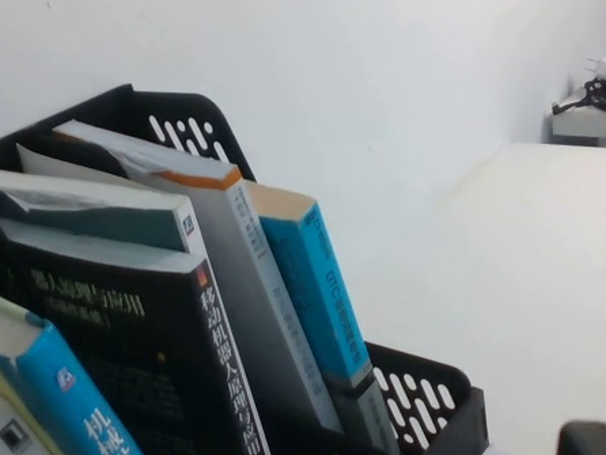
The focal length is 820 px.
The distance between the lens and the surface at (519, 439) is 58.9 centimeters.
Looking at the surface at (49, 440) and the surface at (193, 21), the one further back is the surface at (193, 21).
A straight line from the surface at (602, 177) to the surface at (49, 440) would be 77.9 centimeters long.
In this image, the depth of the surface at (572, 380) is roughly 63.3 centimeters.
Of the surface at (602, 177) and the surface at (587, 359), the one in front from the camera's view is the surface at (587, 359).
